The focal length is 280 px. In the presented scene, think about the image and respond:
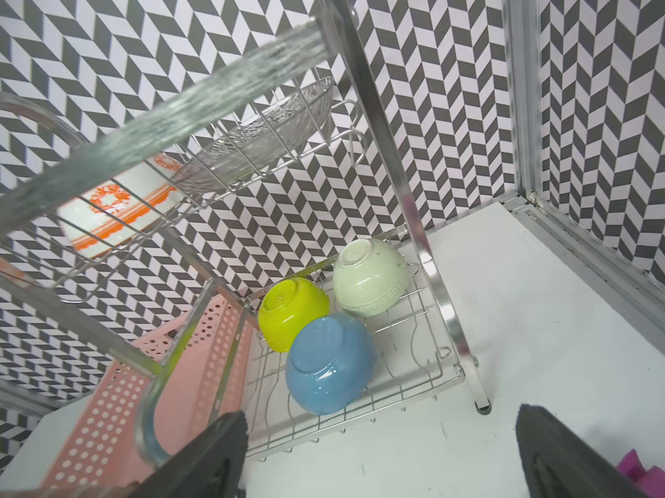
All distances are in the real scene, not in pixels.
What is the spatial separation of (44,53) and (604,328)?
2.273 ft

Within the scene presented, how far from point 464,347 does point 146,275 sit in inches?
22.79

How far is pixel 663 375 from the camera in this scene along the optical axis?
226 mm

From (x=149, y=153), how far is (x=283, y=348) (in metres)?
0.299

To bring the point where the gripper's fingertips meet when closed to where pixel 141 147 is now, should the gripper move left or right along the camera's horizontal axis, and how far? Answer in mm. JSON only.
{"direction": "left", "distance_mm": 95}

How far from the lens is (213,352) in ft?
1.414

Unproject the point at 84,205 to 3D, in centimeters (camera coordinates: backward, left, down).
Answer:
(-21.8, 18.1, -2.9)

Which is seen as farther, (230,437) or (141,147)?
(141,147)

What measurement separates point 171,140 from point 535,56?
470 mm

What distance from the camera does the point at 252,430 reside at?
375 mm

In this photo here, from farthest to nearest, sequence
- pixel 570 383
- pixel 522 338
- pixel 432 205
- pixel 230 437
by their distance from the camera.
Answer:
pixel 432 205
pixel 522 338
pixel 570 383
pixel 230 437

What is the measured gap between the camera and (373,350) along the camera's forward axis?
1.021 ft

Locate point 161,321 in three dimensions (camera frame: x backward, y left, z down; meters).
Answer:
(-0.619, 0.363, 0.145)

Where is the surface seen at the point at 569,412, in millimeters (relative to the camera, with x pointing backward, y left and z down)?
(-240, -219, 141)

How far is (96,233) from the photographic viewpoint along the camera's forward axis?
223 mm

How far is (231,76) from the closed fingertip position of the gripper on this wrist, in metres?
0.136

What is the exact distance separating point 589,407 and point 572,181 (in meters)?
0.313

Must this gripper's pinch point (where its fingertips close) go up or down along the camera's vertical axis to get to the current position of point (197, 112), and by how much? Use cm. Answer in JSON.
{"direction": "up", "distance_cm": 11.0}

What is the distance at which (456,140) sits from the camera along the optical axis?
17.63 inches

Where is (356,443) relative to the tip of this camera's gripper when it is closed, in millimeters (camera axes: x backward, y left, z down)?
(-211, -21, 150)

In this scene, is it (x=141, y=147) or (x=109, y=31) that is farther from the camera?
(x=109, y=31)

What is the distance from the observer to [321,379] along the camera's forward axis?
11.00 inches

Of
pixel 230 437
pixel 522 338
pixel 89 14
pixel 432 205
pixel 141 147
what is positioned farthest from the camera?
pixel 432 205

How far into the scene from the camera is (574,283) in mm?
323

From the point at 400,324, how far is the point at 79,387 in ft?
2.489

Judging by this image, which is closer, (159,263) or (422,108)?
(422,108)

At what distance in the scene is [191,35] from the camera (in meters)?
0.351
